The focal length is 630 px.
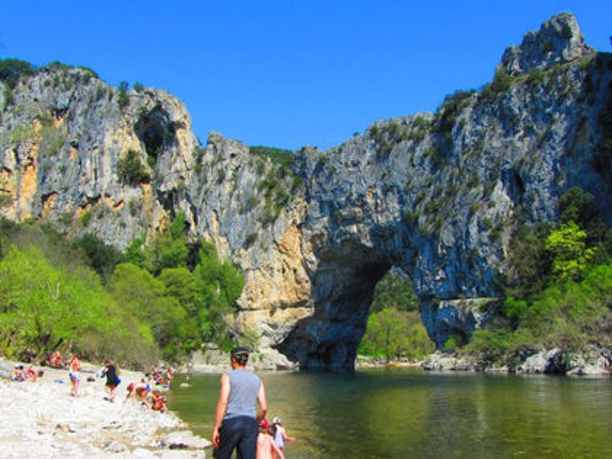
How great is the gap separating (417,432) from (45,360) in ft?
69.9

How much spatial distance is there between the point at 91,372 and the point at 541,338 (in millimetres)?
27521

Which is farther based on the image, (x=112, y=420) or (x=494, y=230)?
(x=494, y=230)

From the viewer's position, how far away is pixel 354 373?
190 feet

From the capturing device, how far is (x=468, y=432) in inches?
626

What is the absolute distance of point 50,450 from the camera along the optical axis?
11746 mm

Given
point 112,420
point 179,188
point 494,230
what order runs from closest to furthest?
point 112,420, point 494,230, point 179,188

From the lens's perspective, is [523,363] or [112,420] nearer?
[112,420]

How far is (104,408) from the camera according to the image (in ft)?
59.7

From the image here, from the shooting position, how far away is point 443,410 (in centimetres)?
2076

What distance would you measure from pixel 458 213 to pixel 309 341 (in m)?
25.1

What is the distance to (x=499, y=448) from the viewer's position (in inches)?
532

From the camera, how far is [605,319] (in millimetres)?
36278

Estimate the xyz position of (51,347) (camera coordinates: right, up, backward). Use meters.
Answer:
(-12.66, -5.88, -31.60)

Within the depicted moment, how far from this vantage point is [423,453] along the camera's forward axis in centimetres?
1339

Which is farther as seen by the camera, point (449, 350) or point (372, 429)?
point (449, 350)

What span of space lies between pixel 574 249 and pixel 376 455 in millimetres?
36144

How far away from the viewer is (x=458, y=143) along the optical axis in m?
56.2

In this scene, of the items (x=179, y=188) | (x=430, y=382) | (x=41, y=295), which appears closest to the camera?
(x=41, y=295)

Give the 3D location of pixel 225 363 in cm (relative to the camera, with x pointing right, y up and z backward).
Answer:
(-806, -1337, -6297)

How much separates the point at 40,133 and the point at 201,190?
55200 mm

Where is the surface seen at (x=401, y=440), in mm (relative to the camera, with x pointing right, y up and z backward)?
(2316, -5127, -15241)

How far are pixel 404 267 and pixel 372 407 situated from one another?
40.2 metres
